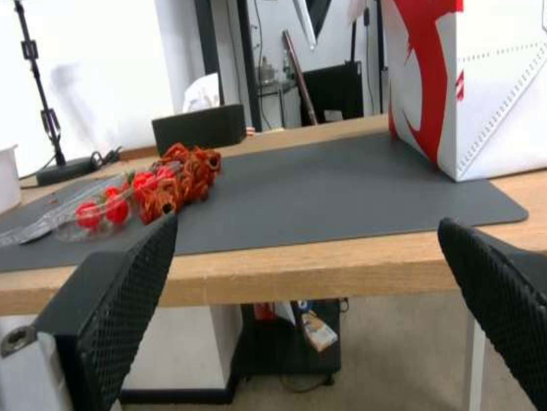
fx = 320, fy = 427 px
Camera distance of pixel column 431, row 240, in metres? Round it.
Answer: 0.24
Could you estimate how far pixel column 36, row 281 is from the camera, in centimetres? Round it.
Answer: 32
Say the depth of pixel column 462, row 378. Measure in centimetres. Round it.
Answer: 111
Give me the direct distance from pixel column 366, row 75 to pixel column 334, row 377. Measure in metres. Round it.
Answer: 1.99
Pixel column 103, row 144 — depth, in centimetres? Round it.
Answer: 102
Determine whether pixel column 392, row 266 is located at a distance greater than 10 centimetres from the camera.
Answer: yes
